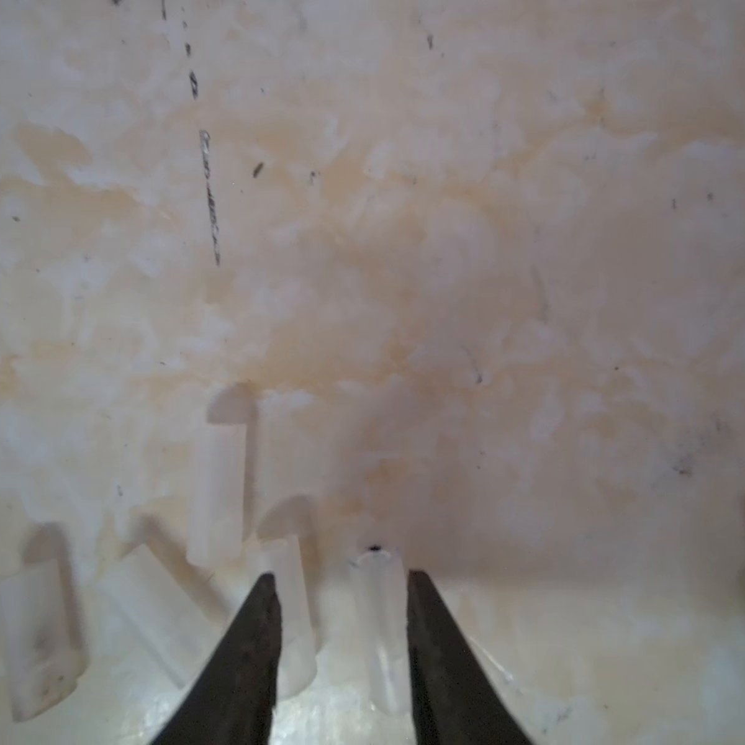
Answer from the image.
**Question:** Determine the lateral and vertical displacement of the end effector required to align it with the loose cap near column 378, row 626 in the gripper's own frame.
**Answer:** Right by 0.4 in; down by 1.2 in

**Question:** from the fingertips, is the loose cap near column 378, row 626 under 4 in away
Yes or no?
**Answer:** Yes

